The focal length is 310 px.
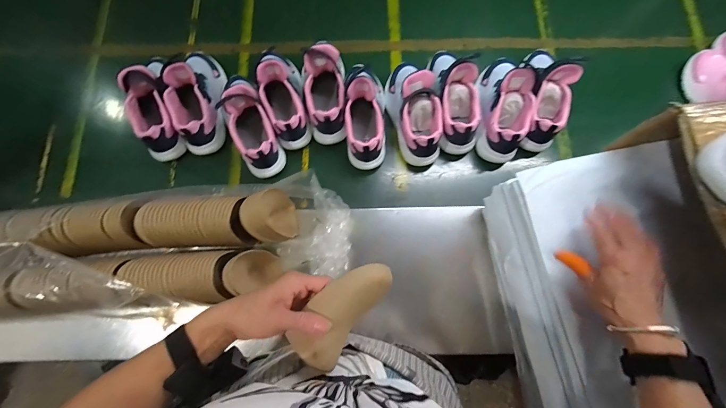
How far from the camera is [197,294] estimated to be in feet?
1.426

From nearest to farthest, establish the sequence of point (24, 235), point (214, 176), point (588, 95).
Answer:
point (24, 235), point (214, 176), point (588, 95)

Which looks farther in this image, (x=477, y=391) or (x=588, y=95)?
(x=477, y=391)

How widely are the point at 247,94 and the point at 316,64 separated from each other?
14.4cm

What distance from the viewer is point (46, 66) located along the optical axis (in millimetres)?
749

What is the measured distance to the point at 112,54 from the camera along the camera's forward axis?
0.719 meters

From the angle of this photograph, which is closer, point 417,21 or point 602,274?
point 602,274

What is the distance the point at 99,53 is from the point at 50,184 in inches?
12.27

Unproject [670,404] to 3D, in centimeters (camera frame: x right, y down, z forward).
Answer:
(27.9, 18.2, 27.8)

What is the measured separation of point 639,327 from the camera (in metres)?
0.316

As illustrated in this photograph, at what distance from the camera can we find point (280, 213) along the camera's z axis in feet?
1.897

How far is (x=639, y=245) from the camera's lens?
0.356 meters

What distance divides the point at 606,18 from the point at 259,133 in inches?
56.01

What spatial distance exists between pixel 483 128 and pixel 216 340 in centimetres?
58.3

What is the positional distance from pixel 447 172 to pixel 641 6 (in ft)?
3.868

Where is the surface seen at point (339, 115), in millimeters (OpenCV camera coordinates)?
(-45, -172, 597)

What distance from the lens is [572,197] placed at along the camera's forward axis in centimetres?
45.3

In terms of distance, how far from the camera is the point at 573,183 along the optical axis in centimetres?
45.6

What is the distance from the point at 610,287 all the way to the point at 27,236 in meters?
0.749

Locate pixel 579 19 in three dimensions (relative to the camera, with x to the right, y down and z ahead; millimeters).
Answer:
(874, -747, 1240)

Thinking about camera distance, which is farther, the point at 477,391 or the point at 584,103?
the point at 477,391

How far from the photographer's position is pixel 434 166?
66.1cm

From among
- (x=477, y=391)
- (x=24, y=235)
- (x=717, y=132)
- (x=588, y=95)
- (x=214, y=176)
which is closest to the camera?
(x=717, y=132)
